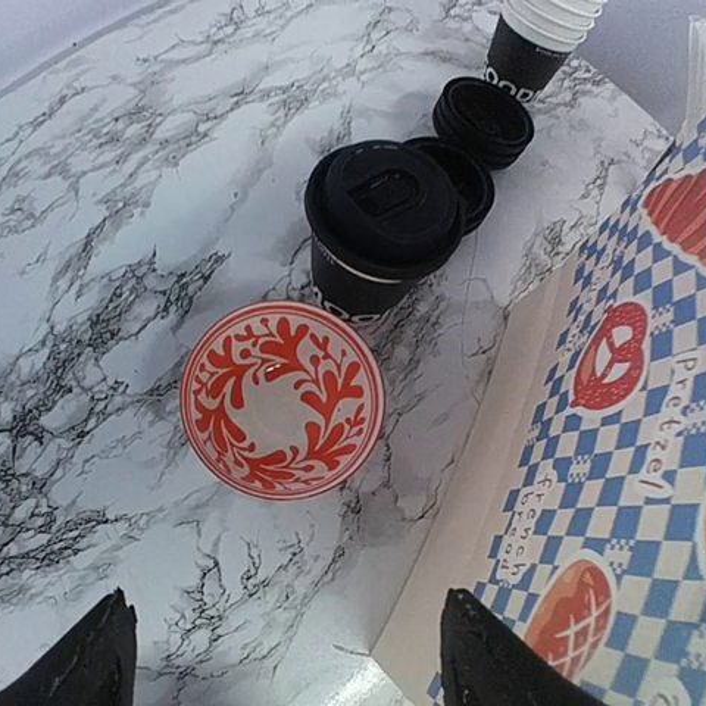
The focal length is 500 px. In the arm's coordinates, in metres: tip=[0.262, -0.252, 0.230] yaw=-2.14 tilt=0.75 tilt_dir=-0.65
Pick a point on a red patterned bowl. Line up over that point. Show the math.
Red patterned bowl: at (281, 397)
Spot straight below the gripper: (264, 554)
Error right in the picture ≈ 0.011 m
Error up in the picture ≈ 0.100 m
Picture right, in the arm's axes = (cos(yaw), sin(yaw)) = (cos(-2.14), sin(-2.14)) = (-0.539, -0.842)
Picture up, in the arm's axes = (-sin(yaw), cos(yaw)) = (0.842, -0.539)
Move = error right × picture right + error up × picture up = 0.011 × (-0.539, -0.842) + 0.100 × (0.842, -0.539) = (0.078, -0.063) m
Target = tip + move = (0.262, -0.252) + (0.078, -0.063) = (0.340, -0.315) m
Length of the move = √(0.078² + (-0.063)²) = 0.100 m
Lined up before the move (within 0.02 m)? 0.100 ≥ 0.02, so no
